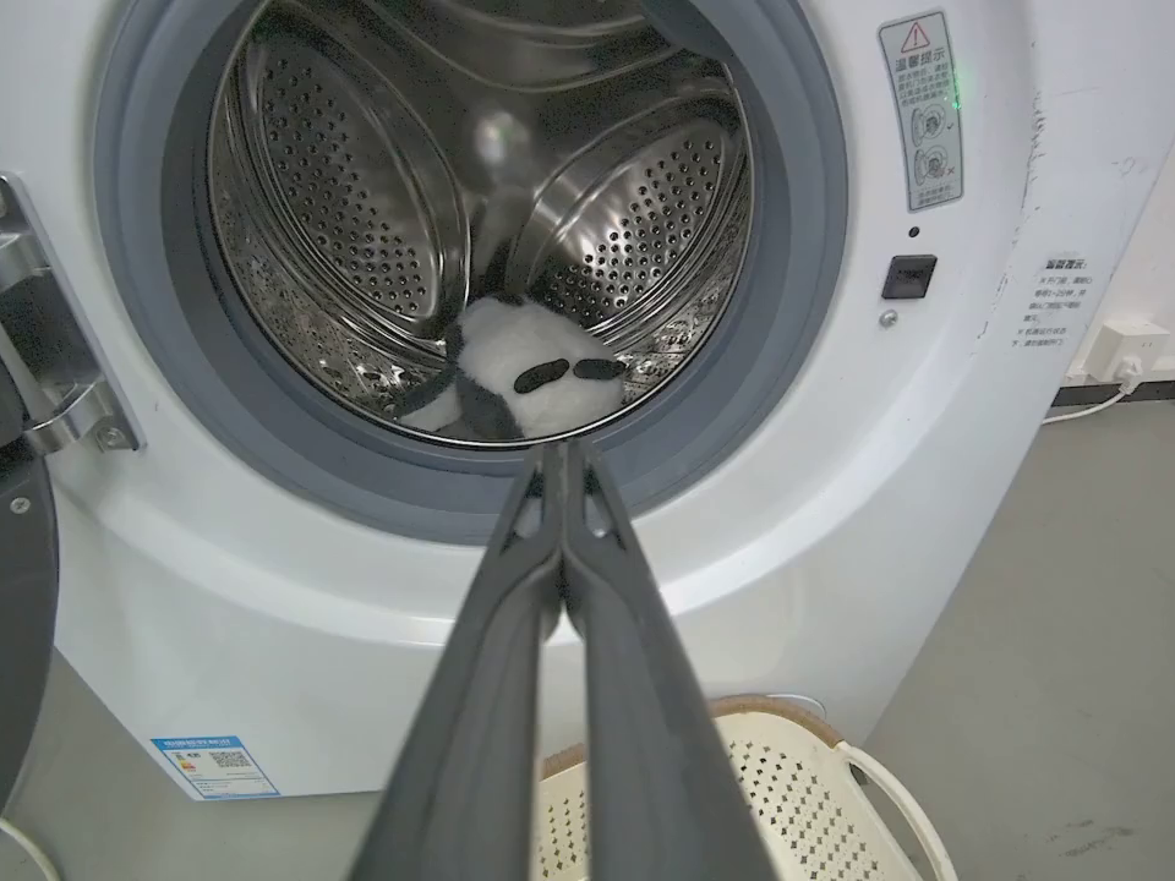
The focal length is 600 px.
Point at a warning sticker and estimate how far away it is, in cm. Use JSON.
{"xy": [917, 44], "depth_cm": 23.4}
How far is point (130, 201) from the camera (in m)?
0.25
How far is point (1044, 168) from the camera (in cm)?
24.6
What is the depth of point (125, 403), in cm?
30.4
